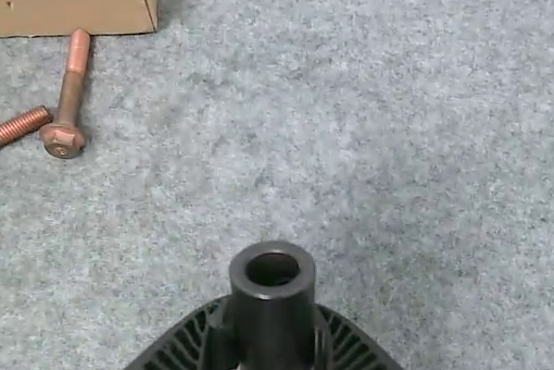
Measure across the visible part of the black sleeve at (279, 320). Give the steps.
True size ~ 2.3 cm
Edges: (221, 319), (314, 321)
Size in the image = sqrt((314 - 221)**2 + (321 - 319)**2) = 93 px
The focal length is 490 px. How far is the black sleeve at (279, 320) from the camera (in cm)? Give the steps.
Distance from the camera = focal length * true size / size in the image = 490 * 2.3 / 93 = 12.1 cm
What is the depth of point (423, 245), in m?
0.244
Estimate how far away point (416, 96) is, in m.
0.273
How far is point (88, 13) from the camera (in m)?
0.255
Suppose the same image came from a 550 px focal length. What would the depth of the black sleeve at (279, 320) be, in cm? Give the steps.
Distance from the camera = focal length * true size / size in the image = 550 * 2.3 / 93 = 13.6 cm
